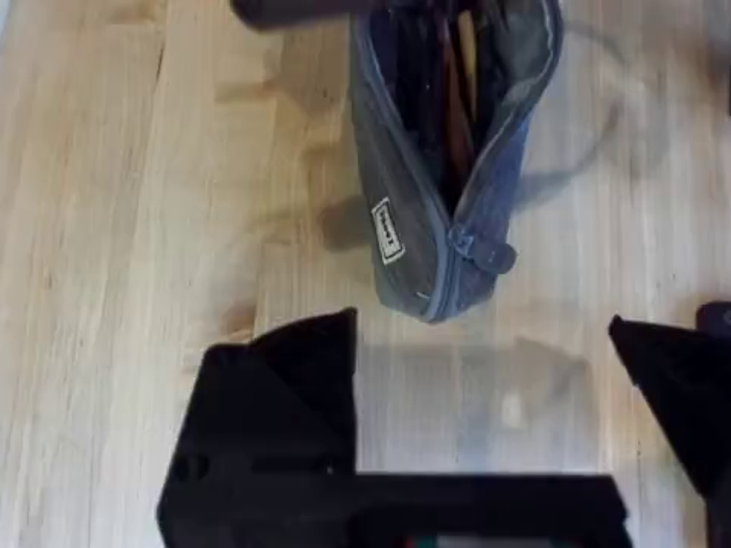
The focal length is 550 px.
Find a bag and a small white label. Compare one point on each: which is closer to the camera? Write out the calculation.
Bag: pixel (443, 251), depth ≈ 29.8 cm
Small white label: pixel (389, 242), depth ≈ 33.7 cm
Compare the depths: 29.8 < 33.7
Closer: bag
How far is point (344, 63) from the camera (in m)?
0.406
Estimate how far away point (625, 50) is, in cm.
39.8
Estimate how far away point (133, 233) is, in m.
0.390
